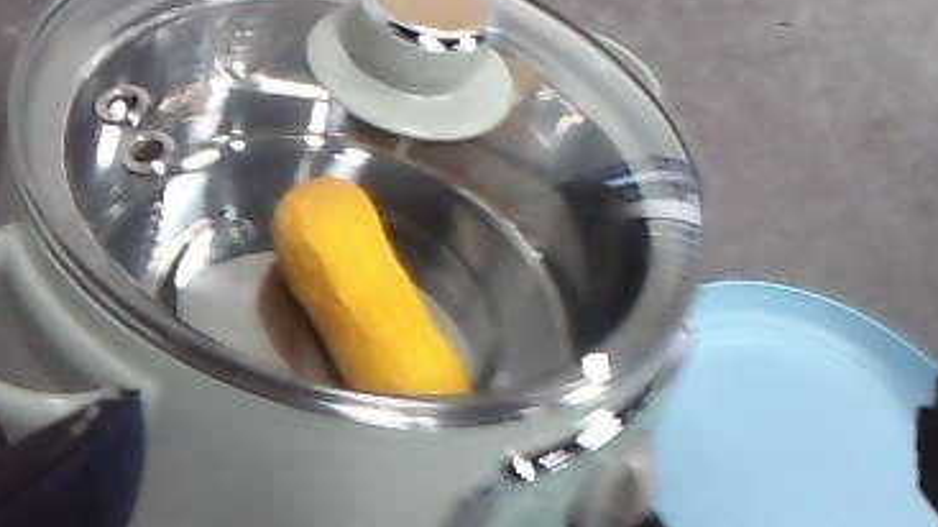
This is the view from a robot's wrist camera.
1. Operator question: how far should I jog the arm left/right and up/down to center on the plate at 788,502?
Right by 0.109 m and down by 0.233 m.
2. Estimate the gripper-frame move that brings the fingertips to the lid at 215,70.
Left by 0.124 m, down by 0.043 m and forward by 0.320 m.
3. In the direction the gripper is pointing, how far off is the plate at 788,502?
0.309 m.
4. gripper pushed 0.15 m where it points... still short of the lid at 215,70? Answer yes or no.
Yes.
